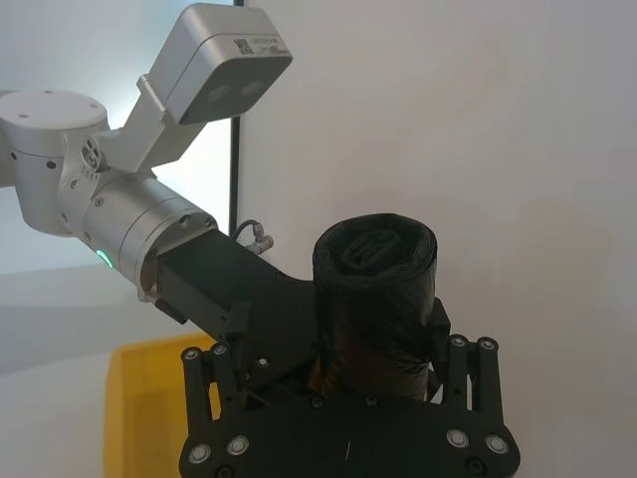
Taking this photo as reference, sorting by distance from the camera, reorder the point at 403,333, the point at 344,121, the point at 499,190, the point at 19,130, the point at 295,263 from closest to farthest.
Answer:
1. the point at 403,333
2. the point at 19,130
3. the point at 499,190
4. the point at 344,121
5. the point at 295,263

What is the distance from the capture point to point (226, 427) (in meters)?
0.107

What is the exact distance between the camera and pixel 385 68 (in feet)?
1.333

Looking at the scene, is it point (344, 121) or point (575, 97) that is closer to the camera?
point (575, 97)

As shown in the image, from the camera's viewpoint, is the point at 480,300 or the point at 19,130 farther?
the point at 480,300

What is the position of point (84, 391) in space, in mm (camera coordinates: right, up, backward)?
(-290, -188, -475)

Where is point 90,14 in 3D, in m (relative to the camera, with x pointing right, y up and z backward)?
(-0.392, 0.382, -0.658)

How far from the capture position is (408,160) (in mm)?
389

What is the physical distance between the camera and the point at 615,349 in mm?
241

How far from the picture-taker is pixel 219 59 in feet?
0.430

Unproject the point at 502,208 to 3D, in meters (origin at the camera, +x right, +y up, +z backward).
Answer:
(0.141, 0.024, -0.303)

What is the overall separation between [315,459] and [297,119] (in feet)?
1.803

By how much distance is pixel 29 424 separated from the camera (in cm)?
43.3

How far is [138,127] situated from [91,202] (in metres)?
0.068

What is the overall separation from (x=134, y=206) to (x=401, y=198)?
266 millimetres

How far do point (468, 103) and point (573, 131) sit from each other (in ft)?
0.301

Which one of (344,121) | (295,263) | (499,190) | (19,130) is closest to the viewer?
(19,130)

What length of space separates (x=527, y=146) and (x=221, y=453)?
28.0cm

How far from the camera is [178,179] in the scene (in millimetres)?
851

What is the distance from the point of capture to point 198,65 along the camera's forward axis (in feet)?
0.443

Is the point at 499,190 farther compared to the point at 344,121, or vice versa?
the point at 344,121

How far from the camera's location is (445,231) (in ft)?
1.161

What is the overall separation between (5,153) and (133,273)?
0.381ft
